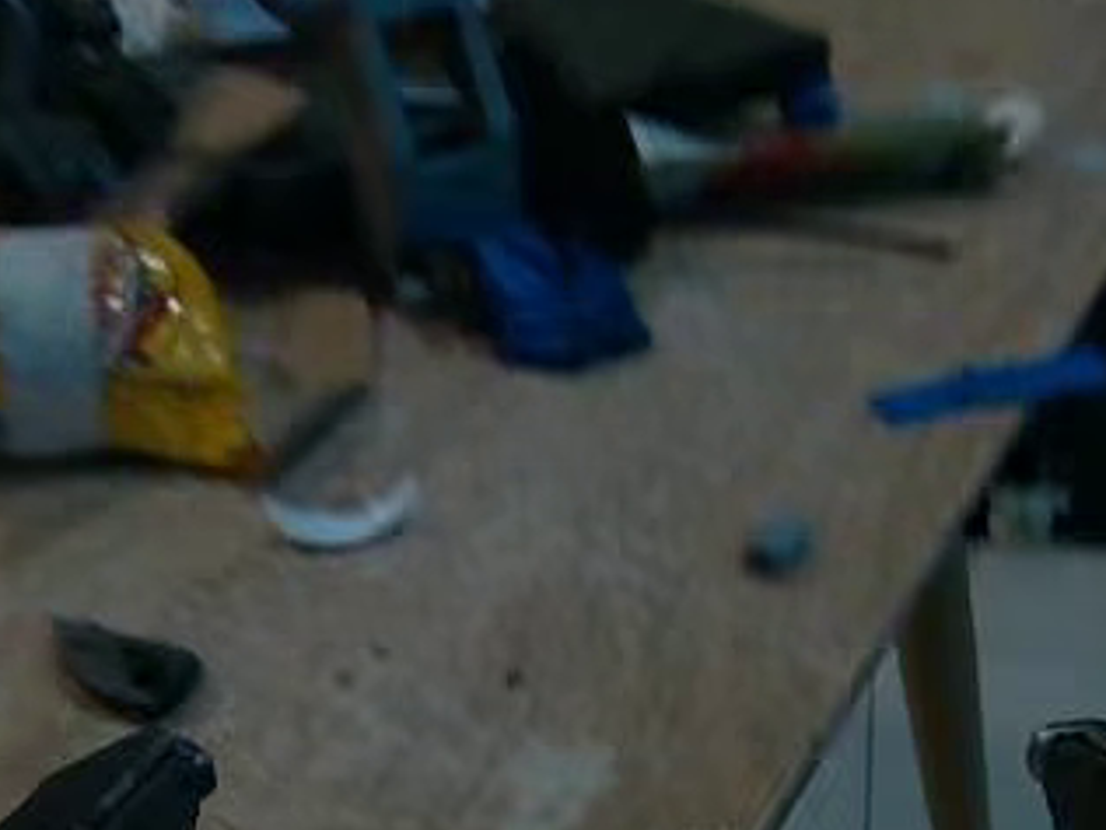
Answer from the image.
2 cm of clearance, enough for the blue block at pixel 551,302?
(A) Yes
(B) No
B

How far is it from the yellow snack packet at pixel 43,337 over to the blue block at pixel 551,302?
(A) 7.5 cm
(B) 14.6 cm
B

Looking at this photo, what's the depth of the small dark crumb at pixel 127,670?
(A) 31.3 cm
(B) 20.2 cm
A

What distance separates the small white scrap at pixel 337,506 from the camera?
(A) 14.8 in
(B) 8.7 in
A

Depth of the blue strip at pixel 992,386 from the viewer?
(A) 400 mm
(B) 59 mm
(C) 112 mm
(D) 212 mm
A

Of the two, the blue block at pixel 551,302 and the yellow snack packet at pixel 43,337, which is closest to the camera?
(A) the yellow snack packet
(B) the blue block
A

